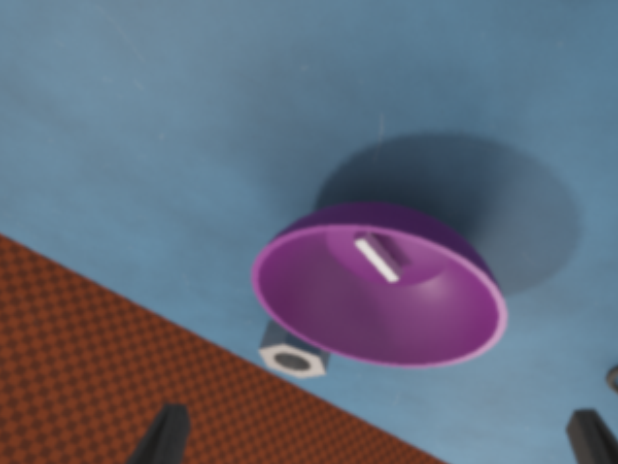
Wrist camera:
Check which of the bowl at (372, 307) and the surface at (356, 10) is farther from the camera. the bowl at (372, 307)
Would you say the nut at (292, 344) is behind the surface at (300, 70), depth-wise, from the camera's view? yes
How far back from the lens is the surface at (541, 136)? ~18.5 centimeters
